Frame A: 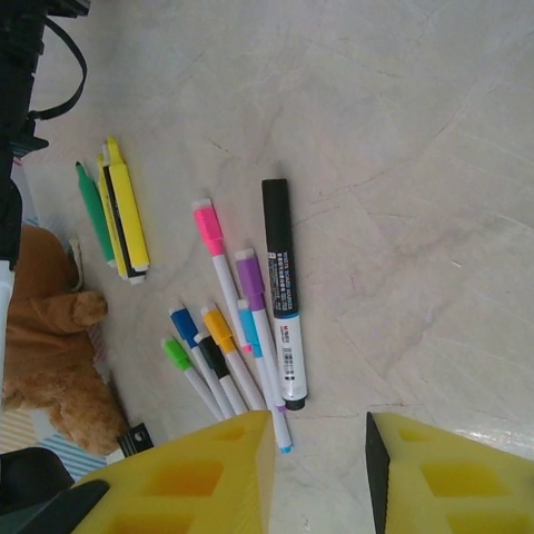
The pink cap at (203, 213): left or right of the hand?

Left.

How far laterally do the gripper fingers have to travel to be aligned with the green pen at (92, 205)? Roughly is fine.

23cm to the left.

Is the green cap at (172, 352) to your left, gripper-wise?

Yes.

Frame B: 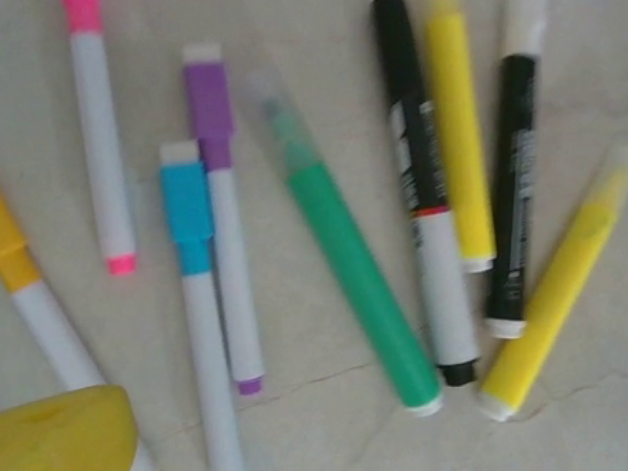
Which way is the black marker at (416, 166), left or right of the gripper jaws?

Right.

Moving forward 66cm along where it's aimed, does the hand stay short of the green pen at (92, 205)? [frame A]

No.

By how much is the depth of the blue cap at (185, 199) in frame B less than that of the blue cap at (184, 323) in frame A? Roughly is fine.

20cm.

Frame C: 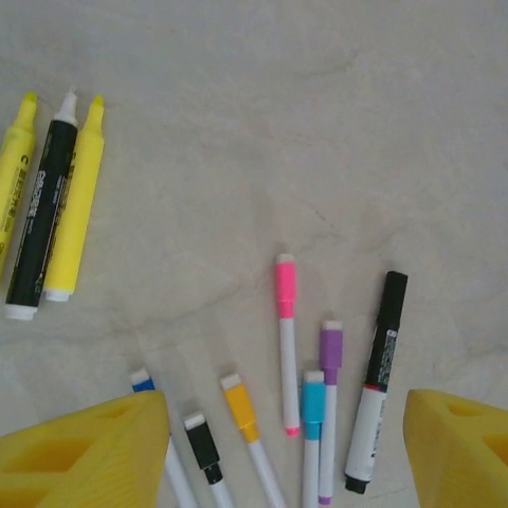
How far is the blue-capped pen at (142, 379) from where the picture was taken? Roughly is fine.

About 24cm.

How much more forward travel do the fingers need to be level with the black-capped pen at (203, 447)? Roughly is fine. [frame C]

About 10cm.

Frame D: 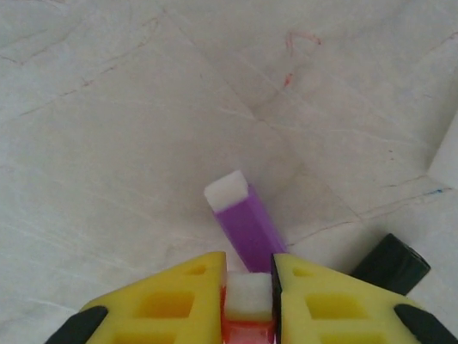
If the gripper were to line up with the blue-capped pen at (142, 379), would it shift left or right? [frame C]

Left.

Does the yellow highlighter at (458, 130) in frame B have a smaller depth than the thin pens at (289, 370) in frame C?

Yes.

